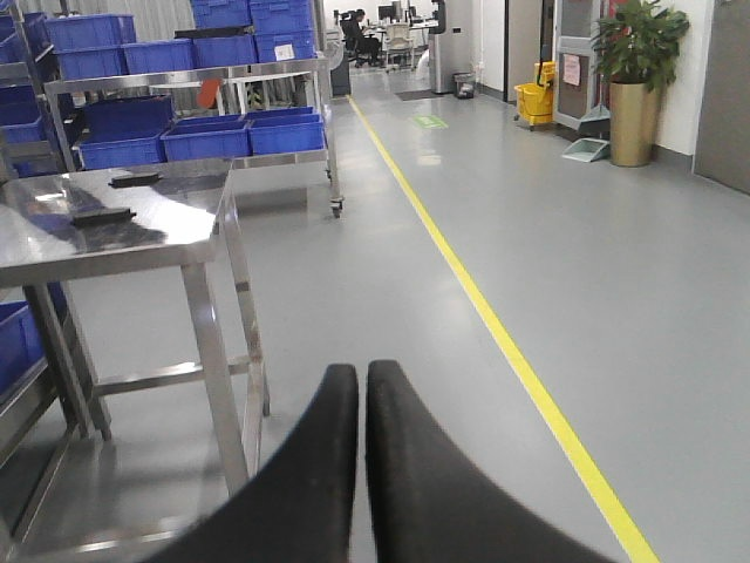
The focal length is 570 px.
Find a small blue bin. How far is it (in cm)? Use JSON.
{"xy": [293, 134], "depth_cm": 319.7}
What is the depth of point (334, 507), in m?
0.071
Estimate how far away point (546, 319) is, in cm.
206.9
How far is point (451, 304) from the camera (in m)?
2.229
